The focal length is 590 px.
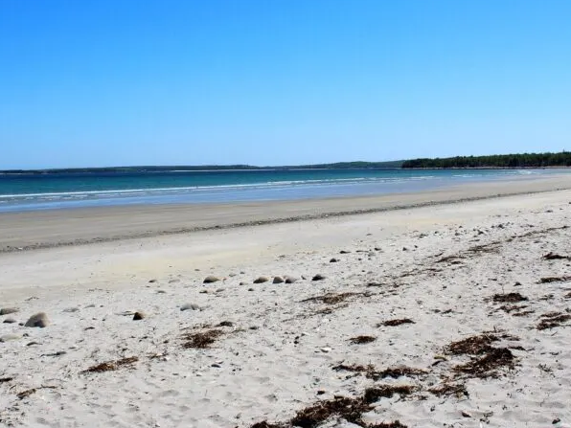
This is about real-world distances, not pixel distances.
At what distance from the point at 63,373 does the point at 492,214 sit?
20433mm

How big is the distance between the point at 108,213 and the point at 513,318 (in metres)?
25.6

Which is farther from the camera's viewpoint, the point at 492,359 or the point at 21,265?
the point at 21,265

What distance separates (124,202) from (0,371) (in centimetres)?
3271

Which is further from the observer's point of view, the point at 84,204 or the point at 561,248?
the point at 84,204

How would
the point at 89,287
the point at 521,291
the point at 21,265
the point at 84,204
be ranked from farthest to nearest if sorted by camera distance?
the point at 84,204 > the point at 21,265 > the point at 89,287 > the point at 521,291

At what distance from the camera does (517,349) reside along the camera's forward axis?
6019mm

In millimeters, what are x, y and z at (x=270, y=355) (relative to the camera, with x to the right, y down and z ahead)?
(-163, 1607, 6740)

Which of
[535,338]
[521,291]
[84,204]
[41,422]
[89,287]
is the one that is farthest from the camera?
[84,204]

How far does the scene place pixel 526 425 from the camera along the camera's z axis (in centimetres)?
432

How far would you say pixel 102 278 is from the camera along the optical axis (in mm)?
12835

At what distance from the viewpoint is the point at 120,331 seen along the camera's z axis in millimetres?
8229

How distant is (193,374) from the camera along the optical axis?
629 cm

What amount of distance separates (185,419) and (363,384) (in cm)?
167

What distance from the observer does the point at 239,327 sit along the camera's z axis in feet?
26.3

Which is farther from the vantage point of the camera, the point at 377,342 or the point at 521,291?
the point at 521,291

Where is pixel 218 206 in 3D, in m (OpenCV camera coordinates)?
(-3.72, -0.44, 33.19)

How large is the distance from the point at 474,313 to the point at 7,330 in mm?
6528

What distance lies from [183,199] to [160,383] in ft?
115

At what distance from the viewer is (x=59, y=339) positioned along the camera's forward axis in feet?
26.3

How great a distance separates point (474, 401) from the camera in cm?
490

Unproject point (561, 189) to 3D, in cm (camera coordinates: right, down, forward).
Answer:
(2083, -187, 4329)

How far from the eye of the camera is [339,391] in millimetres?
5501
